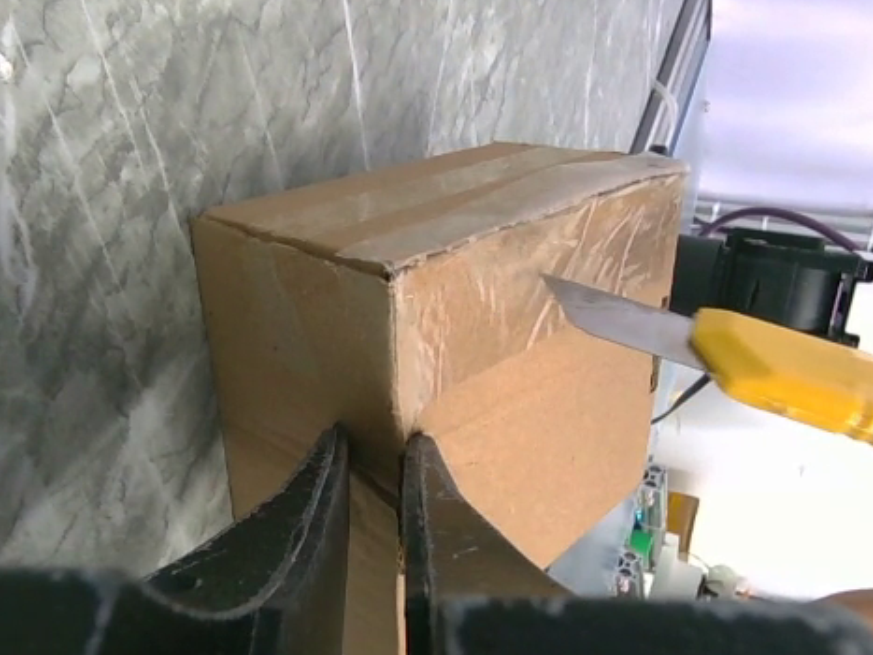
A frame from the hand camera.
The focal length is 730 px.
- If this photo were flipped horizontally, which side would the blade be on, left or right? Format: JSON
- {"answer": "left"}
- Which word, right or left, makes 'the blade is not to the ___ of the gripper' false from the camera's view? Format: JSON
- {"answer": "right"}
